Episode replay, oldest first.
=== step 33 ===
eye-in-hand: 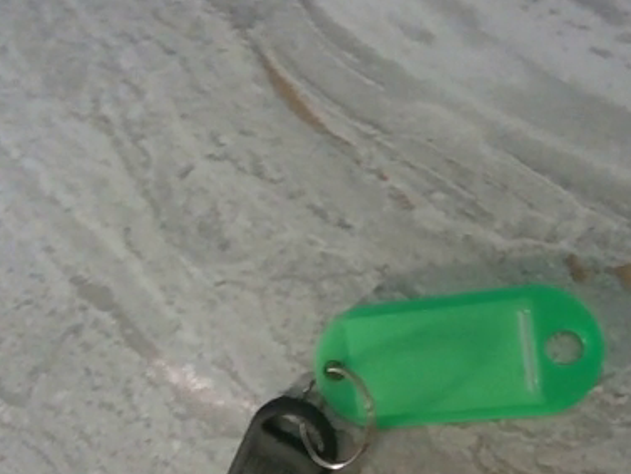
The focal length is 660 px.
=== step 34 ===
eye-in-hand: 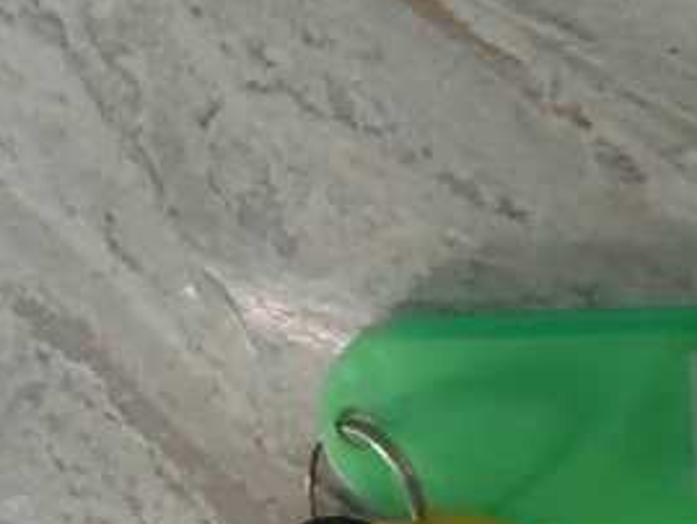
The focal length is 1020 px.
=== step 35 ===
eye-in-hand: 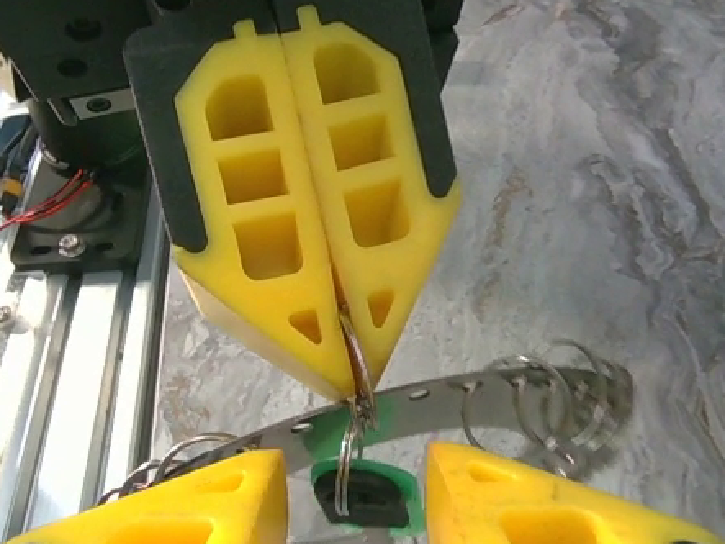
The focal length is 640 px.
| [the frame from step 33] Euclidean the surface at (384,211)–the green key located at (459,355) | 2.8 cm |
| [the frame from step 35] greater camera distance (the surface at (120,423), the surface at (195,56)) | the surface at (120,423) |
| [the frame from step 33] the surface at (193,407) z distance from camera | 12.8 cm |
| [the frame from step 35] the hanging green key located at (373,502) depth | 11.7 cm |
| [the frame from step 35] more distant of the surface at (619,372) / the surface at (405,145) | the surface at (619,372) |
